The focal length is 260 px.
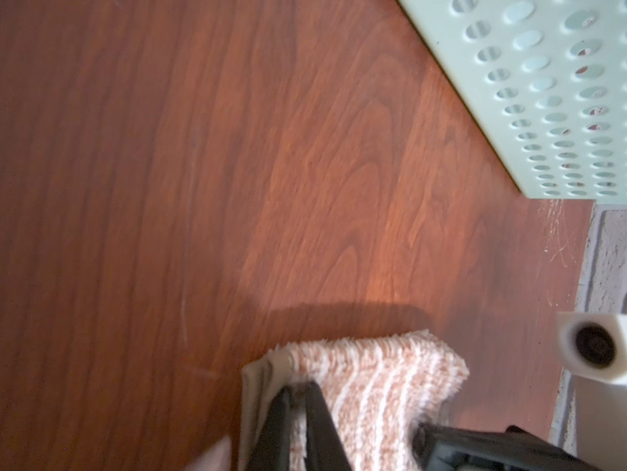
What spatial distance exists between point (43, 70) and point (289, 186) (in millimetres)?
66

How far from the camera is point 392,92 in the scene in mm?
125

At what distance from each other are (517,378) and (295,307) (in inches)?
12.77

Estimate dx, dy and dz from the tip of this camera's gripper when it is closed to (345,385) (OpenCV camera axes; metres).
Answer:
(0.018, 0.006, 0.015)

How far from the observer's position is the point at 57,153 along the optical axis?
0.184 ft

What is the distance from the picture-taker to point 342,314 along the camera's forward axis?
0.384 feet

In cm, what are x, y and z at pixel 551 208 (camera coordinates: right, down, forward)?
(27.1, -2.9, 31.5)

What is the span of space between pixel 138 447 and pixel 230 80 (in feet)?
0.336

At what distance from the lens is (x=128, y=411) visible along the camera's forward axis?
0.225 feet

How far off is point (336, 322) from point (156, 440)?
7.2cm

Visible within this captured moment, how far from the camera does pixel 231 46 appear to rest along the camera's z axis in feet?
0.256

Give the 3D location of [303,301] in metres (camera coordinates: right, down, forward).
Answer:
(-0.004, 0.024, 0.103)

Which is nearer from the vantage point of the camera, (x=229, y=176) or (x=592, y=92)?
(x=229, y=176)

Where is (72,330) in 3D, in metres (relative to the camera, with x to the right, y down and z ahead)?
(-0.058, 0.021, 0.060)

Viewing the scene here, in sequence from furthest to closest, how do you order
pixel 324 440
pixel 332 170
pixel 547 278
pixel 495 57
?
pixel 547 278
pixel 495 57
pixel 332 170
pixel 324 440

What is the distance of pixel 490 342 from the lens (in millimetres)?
233

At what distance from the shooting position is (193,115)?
73 mm

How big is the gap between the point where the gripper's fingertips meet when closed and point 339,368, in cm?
1.9

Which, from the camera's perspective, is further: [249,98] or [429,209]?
[429,209]

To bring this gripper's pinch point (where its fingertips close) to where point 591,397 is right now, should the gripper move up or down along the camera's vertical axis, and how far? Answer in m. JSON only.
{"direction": "down", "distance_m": 0.031}

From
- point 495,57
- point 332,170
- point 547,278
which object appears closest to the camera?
point 332,170

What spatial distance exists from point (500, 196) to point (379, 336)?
0.161 meters

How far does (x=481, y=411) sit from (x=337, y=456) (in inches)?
9.55

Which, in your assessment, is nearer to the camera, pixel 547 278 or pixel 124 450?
pixel 124 450

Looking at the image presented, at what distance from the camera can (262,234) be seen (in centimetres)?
8.9

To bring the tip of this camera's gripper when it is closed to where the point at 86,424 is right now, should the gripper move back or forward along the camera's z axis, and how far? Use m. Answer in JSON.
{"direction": "back", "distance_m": 0.031}

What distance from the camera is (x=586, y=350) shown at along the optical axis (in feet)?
0.504
